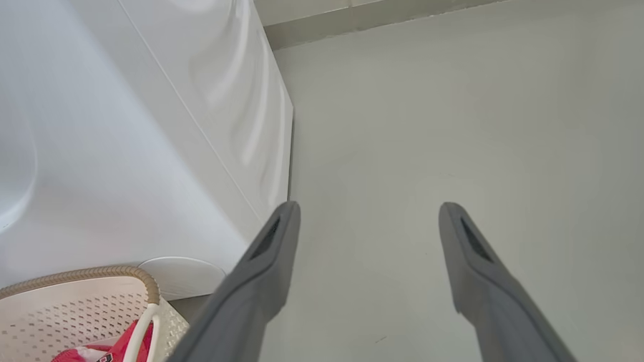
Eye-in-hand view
Answer this for the image: point (435, 42) closer to the camera than point (303, 144)?
Nope
camera to point (7, 232) distance pls
(Unit: centimeters) Use a full sentence.
The photo places point (7, 232) at a depth of 42.0 cm.
I'd like the distance from the camera to point (227, 329). (Unit: centimeters) Use a full sentence.
The photo places point (227, 329) at a depth of 6.9 cm.
Nearer to camera: point (353, 1), or point (560, 122)? Use a full sentence.
Point (353, 1) and point (560, 122) differ in depth, and the closer of them is point (560, 122).
